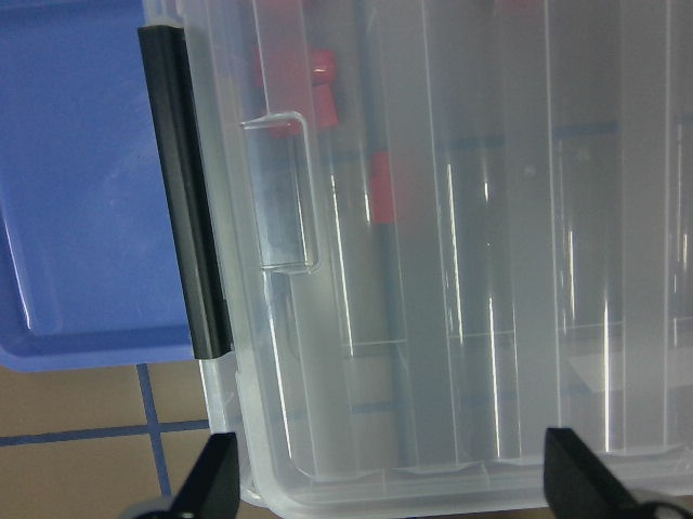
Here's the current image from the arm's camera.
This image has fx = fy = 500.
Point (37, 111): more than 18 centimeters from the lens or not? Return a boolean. true
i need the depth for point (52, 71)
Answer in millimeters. 426 millimeters
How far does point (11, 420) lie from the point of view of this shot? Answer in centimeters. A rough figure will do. 49 centimeters
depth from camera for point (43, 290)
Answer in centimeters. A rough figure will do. 46 centimeters
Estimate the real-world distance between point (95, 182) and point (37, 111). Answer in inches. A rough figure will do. 3 inches
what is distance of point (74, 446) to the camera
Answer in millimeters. 495 millimeters
